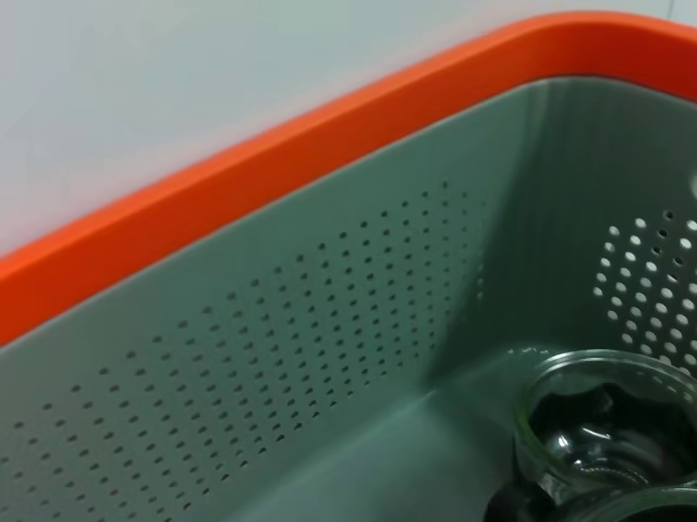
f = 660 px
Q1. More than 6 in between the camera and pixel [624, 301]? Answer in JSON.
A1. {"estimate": true}

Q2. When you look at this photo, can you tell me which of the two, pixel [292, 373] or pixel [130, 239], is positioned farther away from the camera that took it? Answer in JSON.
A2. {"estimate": "pixel [292, 373]"}

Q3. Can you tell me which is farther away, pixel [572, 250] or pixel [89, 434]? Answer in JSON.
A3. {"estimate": "pixel [572, 250]"}

